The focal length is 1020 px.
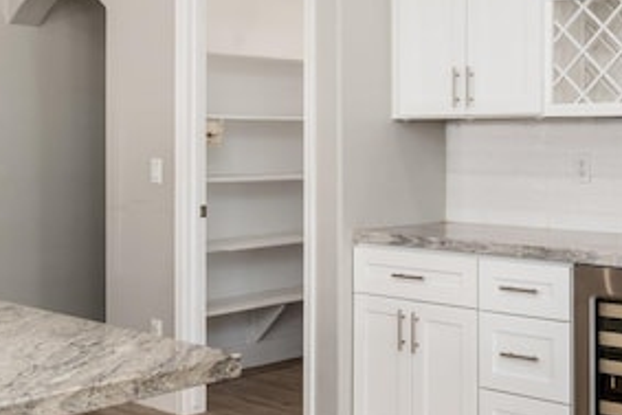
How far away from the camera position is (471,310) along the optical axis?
3773mm

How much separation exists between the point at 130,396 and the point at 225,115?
3929 mm

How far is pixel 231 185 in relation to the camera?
572cm

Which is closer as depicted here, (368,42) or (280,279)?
(368,42)

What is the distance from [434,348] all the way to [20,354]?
230 cm

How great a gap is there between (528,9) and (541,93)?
0.32 metres

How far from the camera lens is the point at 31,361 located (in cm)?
180

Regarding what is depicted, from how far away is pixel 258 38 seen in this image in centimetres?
575

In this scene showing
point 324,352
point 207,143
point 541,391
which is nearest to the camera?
point 541,391

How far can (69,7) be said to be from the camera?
19.8ft

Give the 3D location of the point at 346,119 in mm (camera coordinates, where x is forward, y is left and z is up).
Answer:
(4080, -142, 354)

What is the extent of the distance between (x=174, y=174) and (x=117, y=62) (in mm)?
724

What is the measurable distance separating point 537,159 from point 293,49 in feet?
7.07

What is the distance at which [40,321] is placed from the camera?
85.5 inches

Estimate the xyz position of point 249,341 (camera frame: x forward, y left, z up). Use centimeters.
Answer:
(588, 35, -75)

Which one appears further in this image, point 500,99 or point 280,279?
point 280,279

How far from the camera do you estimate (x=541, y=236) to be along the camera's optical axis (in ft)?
12.7

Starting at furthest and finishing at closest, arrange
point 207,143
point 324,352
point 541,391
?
1. point 207,143
2. point 324,352
3. point 541,391

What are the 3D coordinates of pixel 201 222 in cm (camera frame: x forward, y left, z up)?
(482, 51, -7)

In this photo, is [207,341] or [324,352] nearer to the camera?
[324,352]

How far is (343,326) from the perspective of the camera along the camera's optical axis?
13.7 ft

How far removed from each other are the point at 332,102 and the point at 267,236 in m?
1.89

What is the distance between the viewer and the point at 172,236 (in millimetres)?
4866
